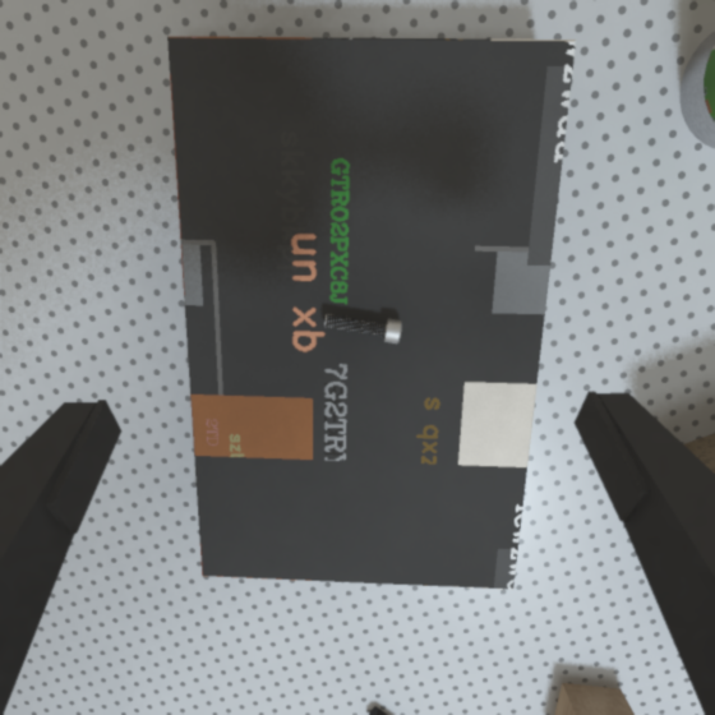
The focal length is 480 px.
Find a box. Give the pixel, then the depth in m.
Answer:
(376, 236), 0.183 m

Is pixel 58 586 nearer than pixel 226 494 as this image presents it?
No

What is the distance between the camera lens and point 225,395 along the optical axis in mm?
200

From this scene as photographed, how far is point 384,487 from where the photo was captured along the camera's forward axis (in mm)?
208

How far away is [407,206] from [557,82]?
6.6cm

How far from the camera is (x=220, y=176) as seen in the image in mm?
180

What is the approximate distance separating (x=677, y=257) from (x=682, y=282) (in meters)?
0.01

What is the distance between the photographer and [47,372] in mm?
240

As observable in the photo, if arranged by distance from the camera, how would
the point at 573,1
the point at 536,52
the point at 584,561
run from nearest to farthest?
1. the point at 536,52
2. the point at 573,1
3. the point at 584,561

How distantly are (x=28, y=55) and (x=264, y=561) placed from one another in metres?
0.24

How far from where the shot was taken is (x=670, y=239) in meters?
0.21

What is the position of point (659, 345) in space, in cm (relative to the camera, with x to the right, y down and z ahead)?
(14.2, -0.6, 22.5)

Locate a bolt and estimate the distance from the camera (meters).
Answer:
(367, 327), 0.185 meters

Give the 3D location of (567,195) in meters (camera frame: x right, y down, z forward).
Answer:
(0.093, -0.071, 0.211)

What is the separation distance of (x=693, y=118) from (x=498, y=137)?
0.303ft

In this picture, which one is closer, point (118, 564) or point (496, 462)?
point (496, 462)

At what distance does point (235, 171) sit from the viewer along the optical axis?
0.18 metres

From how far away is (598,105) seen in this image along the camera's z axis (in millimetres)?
202

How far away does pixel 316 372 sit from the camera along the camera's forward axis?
19.7 cm
